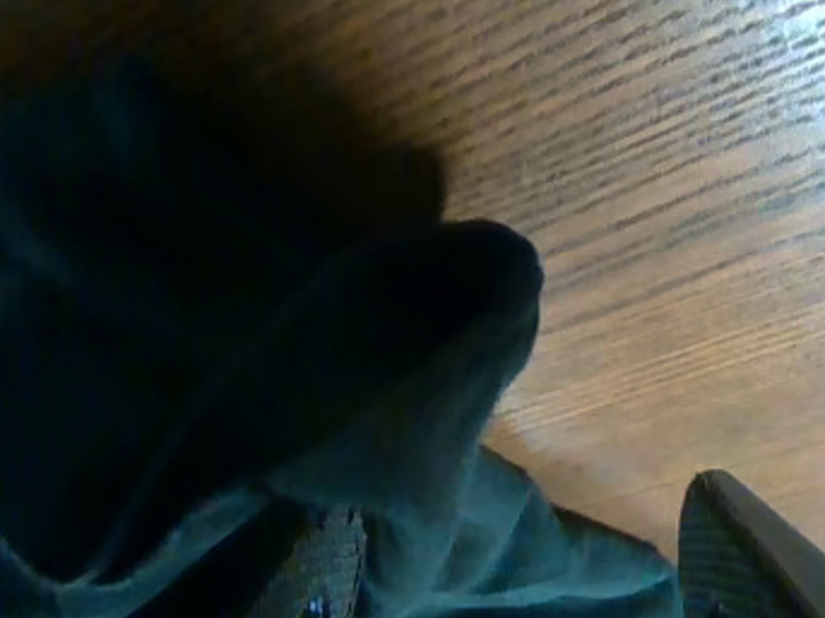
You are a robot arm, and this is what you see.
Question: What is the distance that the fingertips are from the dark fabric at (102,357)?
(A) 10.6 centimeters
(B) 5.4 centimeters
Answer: B

